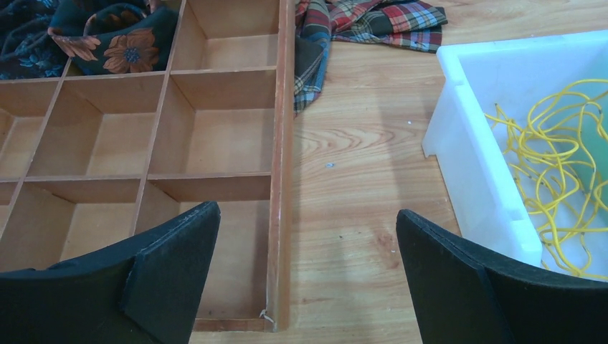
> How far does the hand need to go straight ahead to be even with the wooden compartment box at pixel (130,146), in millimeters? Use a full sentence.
The remaining forward travel before the fingers are even with the wooden compartment box at pixel (130,146) is 100mm.
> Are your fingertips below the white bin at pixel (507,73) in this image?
Yes.
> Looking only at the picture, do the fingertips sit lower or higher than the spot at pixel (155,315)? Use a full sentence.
In the picture, the fingertips appear higher than the spot at pixel (155,315).
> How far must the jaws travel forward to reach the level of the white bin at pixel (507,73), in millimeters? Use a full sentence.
The forward distance from the fingertips along the gripper's axis to the white bin at pixel (507,73) is 116mm.
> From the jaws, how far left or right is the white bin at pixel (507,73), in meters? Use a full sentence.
In the left-right direction, the white bin at pixel (507,73) is displaced from the claw by 0.139m right.
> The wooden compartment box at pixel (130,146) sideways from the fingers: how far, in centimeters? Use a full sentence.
The left/right gap between the gripper fingers and the wooden compartment box at pixel (130,146) measures 15.2cm left.
